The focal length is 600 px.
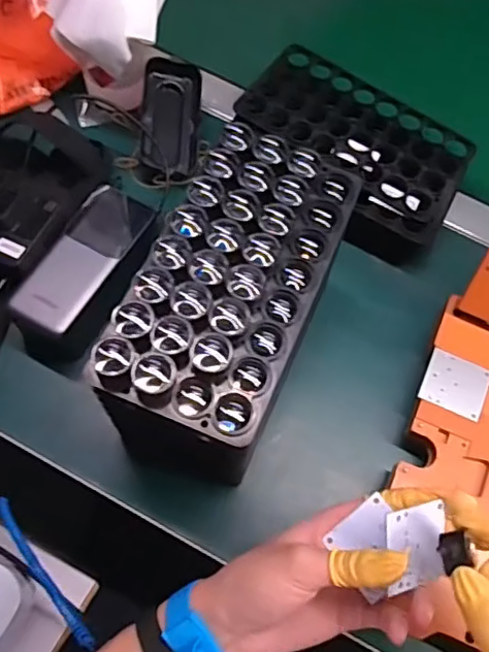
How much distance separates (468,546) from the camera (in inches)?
11.45

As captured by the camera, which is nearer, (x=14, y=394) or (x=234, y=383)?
(x=234, y=383)

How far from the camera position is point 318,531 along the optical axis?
0.35 meters

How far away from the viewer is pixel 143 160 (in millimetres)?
542

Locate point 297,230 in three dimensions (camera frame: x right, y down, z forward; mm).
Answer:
(34, -60, 378)

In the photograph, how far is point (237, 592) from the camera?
33.1cm

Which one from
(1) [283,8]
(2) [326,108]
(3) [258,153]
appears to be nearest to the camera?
(3) [258,153]

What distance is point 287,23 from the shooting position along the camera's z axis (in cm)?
67.7

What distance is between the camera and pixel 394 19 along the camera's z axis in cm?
69.8

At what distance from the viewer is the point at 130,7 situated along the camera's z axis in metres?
0.47

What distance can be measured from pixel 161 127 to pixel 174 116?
1.9cm

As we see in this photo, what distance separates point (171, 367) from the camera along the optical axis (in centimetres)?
32.5

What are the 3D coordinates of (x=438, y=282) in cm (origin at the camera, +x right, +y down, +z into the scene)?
(18.3, -4.1, 56.0)

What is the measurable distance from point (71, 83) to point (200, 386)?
0.38 m

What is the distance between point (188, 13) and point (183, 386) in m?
0.48

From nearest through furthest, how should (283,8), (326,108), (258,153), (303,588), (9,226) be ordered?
1. (303,588)
2. (258,153)
3. (9,226)
4. (326,108)
5. (283,8)

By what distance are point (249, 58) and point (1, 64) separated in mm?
251

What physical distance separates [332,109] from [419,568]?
0.38 metres

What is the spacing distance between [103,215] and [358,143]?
22.1cm

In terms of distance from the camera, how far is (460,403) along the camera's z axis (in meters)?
0.44

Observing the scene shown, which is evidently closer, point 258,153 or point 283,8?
point 258,153

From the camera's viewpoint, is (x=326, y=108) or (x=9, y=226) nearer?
(x=9, y=226)

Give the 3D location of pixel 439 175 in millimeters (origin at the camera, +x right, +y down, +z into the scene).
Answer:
(163, -125, 499)
